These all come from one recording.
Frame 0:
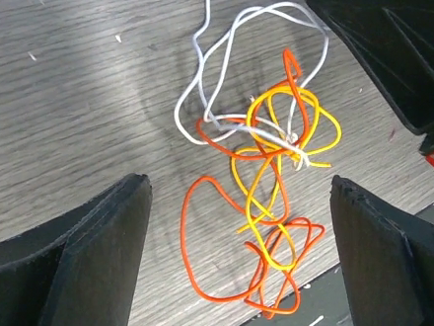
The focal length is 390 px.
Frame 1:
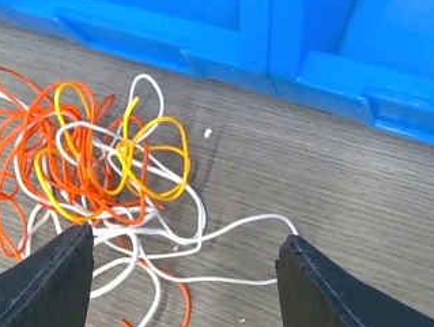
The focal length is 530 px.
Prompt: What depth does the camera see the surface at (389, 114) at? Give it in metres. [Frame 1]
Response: About 0.220 m

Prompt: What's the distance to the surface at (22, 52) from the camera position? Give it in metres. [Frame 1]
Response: About 0.327 m

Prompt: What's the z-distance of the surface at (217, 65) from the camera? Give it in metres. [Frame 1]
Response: About 0.234 m

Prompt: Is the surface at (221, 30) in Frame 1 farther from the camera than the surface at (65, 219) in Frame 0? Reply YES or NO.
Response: YES

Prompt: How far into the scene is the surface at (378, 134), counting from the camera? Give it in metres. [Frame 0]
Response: About 0.242 m

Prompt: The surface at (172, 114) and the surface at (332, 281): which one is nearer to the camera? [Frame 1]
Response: The surface at (332, 281)

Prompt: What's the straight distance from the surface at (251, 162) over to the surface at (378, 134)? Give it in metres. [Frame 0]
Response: About 0.093 m

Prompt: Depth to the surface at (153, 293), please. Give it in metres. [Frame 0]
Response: About 0.203 m

